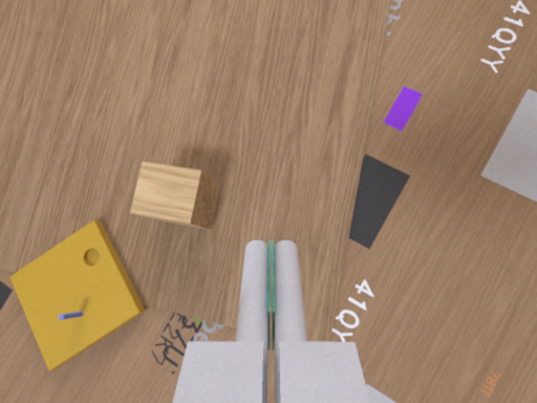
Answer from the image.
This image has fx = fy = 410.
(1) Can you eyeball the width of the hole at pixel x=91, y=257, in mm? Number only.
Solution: 15
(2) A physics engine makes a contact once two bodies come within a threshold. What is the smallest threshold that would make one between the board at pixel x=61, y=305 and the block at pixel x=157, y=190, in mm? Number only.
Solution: 47
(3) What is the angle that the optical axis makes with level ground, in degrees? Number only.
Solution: 75
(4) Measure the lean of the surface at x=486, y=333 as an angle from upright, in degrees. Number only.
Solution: 90
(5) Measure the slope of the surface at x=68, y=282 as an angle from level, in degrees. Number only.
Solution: 0
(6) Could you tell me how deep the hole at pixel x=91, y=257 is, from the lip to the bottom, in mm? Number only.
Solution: 5
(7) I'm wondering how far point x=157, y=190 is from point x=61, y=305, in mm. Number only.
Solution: 139
